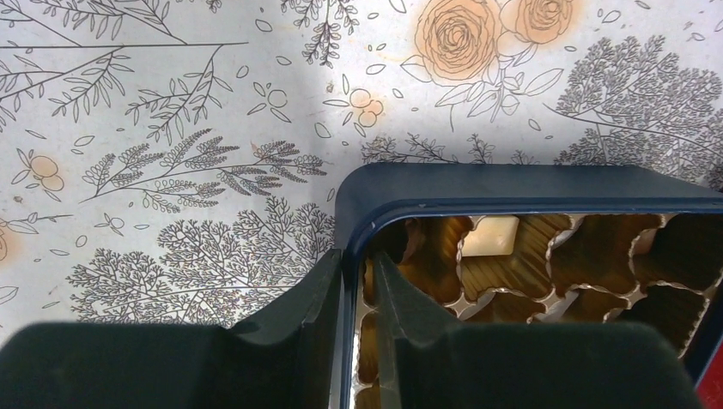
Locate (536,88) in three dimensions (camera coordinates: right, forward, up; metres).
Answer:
(0.084, 0.177, 0.056)

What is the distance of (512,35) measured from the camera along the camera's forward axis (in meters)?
0.166

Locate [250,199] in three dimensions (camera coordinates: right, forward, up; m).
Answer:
(-0.054, 0.178, 0.002)

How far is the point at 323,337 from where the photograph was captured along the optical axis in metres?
0.096

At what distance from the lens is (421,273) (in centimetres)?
16.9

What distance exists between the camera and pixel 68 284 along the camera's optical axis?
0.181m

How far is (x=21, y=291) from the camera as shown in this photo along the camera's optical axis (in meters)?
0.180

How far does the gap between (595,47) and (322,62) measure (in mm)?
129

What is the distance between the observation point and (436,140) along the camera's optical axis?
0.180 metres

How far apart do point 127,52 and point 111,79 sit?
0.043 ft

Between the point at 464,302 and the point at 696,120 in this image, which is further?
the point at 696,120

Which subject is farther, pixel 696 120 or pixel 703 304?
pixel 696 120

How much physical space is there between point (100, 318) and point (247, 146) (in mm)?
123

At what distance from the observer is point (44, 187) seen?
0.535 feet

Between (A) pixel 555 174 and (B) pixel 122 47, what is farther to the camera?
(A) pixel 555 174

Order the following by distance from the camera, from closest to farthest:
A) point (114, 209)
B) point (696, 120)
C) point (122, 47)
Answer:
point (122, 47) → point (114, 209) → point (696, 120)

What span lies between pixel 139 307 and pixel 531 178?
205 millimetres

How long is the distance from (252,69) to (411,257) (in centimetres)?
10.9

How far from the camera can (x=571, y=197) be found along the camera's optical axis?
0.458 feet

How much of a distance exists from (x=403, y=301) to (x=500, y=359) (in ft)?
0.193

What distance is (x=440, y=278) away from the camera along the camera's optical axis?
165mm

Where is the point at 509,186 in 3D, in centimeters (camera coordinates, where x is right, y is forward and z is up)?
(6.1, 15.1, 0.7)

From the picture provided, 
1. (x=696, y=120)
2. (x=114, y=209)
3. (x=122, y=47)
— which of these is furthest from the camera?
(x=696, y=120)
